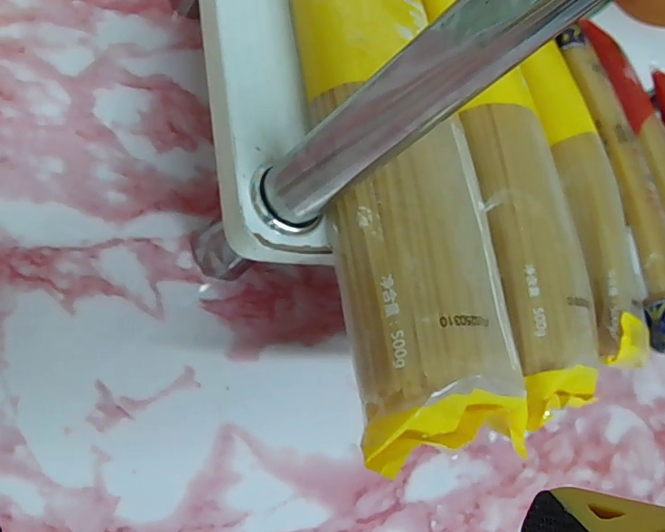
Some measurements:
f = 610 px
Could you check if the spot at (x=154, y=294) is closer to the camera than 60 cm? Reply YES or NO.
YES.
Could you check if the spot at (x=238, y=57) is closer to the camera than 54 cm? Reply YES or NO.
YES.
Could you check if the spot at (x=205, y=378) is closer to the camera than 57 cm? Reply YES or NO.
YES.
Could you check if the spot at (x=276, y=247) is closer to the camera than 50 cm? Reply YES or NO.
YES.
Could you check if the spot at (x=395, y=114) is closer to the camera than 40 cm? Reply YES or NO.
YES.
